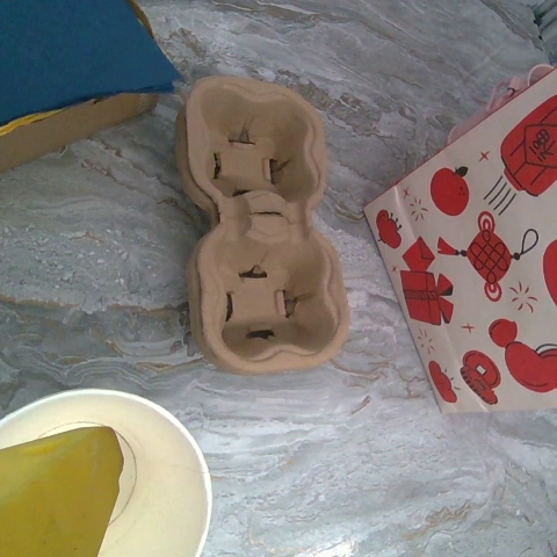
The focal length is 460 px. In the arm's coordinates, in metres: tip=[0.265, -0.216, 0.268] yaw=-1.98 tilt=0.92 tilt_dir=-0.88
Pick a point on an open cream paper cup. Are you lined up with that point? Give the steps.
Open cream paper cup: at (153, 458)
Going straight down, the gripper lands at: (208, 444)
Offset right in the image ≈ -0.009 m
Offset up in the image ≈ -0.008 m
Image right, in the arm's axes = (cos(yaw), sin(yaw)) = (cos(-1.98), sin(-1.98)) = (-0.398, -0.917)
Image up, in the arm's axes = (-sin(yaw), cos(yaw)) = (0.917, -0.398)
Move = offset right · image right + offset up · image up = -0.009 · (-0.398, -0.917) + (-0.008) · (0.917, -0.398) = (-0.004, 0.011) m
Target = tip + move = (0.265, -0.216) + (-0.004, 0.011) = (0.261, -0.205) m
Distance to move = √((-0.004)² + 0.011²) = 0.012 m
Lined up (within 0.02 m)? 0.012 < 0.02, so yes
